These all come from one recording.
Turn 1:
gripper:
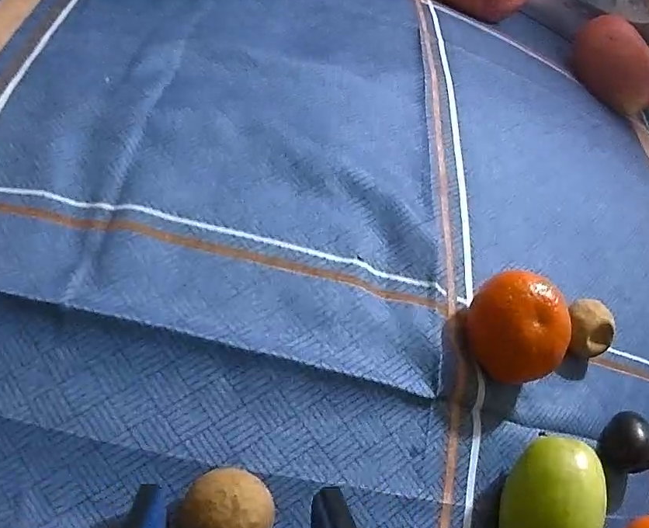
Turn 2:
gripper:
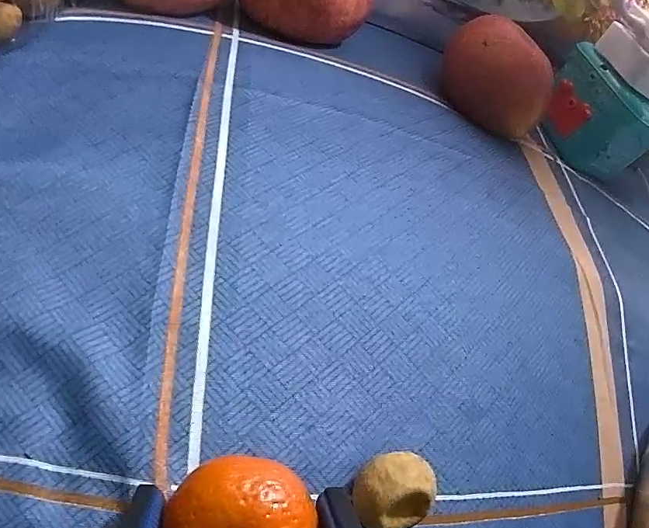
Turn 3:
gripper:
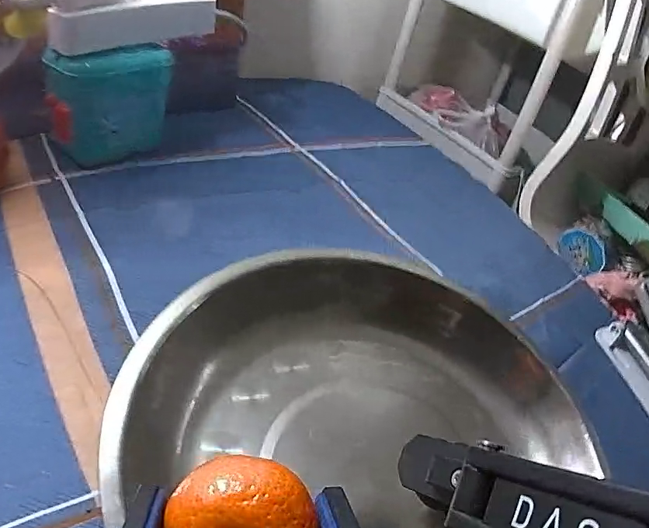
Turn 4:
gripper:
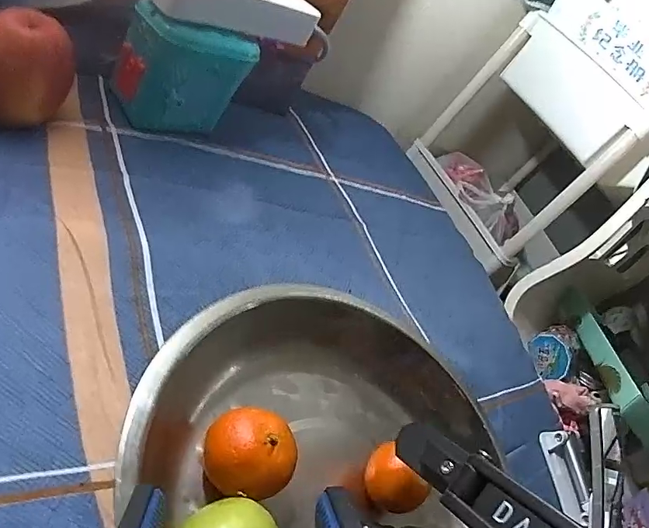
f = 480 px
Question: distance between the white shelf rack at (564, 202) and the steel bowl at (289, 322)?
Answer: Around 416 mm

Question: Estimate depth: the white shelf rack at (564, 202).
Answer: Around 505 mm

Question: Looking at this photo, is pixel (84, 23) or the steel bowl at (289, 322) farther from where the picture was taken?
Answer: Pixel (84, 23)

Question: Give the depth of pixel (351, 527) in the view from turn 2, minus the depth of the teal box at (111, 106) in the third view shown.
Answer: -198 mm

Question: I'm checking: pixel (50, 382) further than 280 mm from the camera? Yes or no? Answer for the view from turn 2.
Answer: No

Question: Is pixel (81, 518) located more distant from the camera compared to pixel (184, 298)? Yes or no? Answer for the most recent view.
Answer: No

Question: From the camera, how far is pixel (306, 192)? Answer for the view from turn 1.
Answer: Around 175 mm

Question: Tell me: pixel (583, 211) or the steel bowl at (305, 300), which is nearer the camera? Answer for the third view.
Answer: The steel bowl at (305, 300)

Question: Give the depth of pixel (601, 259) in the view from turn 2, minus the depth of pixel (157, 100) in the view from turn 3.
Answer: -47 mm

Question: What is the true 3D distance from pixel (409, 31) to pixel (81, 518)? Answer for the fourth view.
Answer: Around 581 mm

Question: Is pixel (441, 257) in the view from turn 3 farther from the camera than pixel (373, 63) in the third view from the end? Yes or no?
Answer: Yes

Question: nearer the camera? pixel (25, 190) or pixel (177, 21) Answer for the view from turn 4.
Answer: Pixel (25, 190)

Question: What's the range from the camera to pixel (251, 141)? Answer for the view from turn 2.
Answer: Around 194 mm

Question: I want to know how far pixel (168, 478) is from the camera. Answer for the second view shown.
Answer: Around 114 mm

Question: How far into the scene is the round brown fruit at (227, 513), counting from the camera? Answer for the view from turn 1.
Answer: Around 98 mm

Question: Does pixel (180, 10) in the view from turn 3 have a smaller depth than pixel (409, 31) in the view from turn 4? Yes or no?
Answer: Yes

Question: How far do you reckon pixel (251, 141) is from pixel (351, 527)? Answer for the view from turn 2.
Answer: Around 153 mm

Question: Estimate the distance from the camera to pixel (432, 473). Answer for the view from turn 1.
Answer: Around 141 mm

